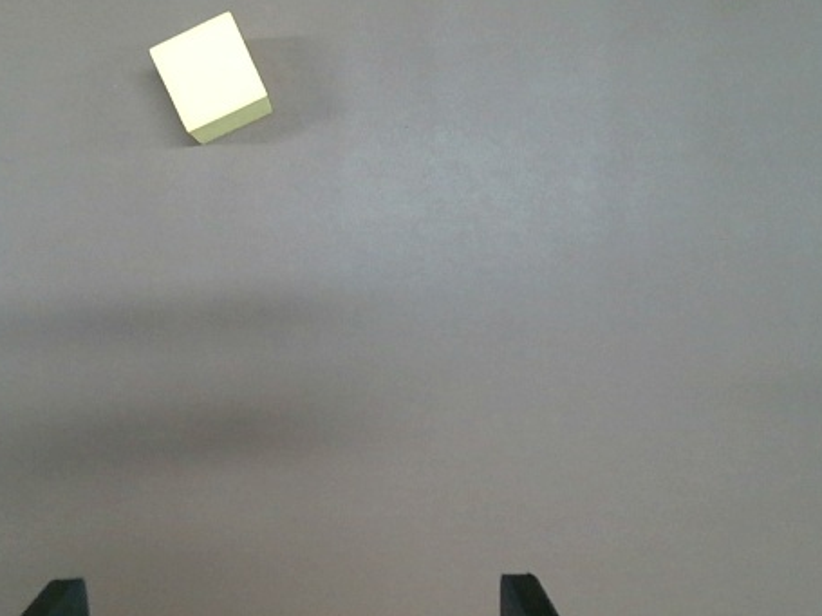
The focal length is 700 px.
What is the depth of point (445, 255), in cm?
54.5
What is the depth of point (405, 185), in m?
0.54
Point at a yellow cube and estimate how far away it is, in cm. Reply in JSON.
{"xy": [206, 69], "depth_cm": 46.8}
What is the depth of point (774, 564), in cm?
58.1
